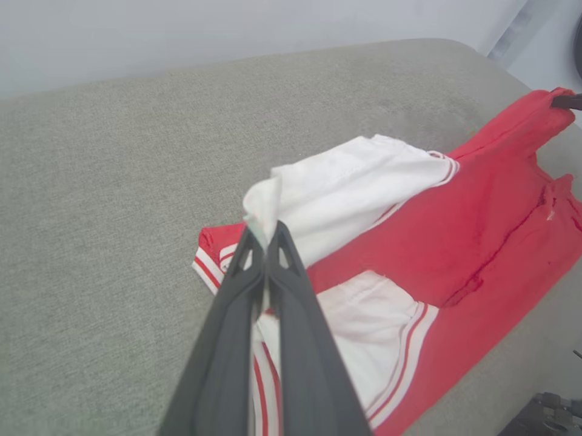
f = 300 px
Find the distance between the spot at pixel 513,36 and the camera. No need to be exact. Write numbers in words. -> ninety-two centimetres
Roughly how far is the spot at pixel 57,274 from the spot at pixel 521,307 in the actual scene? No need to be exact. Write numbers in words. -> thirty-nine centimetres
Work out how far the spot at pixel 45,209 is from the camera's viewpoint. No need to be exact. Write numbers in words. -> twenty-four centimetres
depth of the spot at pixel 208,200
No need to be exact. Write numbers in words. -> twenty-seven centimetres
